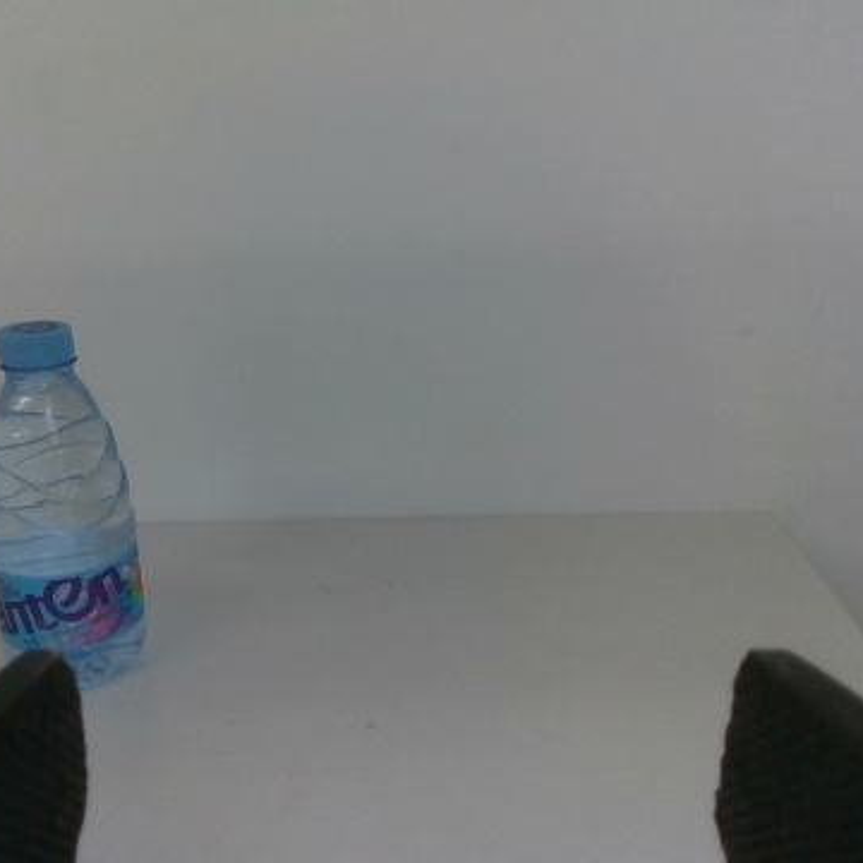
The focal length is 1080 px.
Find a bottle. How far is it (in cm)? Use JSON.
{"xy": [58, 518], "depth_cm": 46.6}
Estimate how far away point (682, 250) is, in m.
0.60
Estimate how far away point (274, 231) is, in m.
0.61
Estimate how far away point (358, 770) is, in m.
0.43
